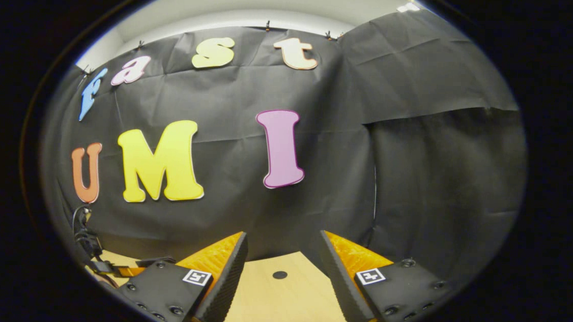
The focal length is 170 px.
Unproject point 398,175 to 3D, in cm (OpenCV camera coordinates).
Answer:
(50.4, 6.9, 60.8)

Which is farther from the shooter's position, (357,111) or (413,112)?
(357,111)

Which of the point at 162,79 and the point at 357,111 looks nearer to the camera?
the point at 162,79

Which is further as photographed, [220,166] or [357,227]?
[357,227]

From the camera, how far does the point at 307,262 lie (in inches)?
21.18

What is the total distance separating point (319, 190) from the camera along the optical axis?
65.1cm

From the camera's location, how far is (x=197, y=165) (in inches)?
19.06

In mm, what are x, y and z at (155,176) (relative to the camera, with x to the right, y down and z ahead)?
(-452, 54, 427)

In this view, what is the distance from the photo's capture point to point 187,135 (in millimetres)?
482

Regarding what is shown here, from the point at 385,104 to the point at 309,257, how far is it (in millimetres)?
882

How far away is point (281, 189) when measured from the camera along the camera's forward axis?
579 mm

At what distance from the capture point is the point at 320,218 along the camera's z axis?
65.5 centimetres

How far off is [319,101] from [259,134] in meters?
0.322

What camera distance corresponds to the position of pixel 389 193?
639mm

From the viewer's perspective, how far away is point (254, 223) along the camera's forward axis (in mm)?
544

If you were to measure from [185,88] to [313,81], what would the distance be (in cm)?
55.6

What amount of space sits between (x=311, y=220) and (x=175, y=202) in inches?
21.23
